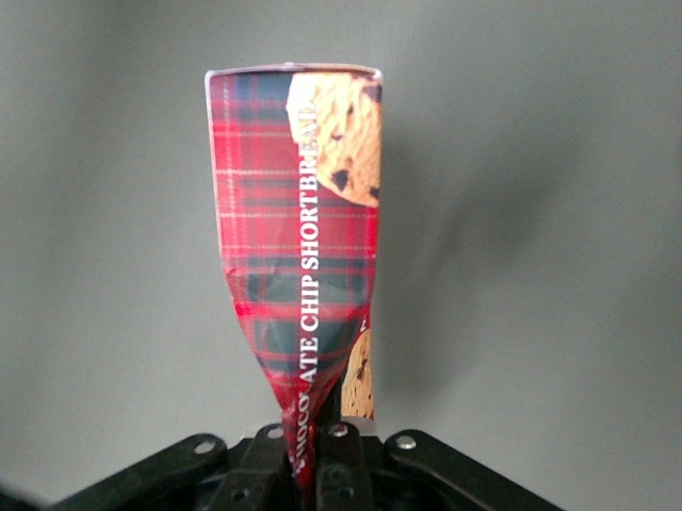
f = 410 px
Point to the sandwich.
not in the image
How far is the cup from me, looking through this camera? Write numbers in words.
no cup in view
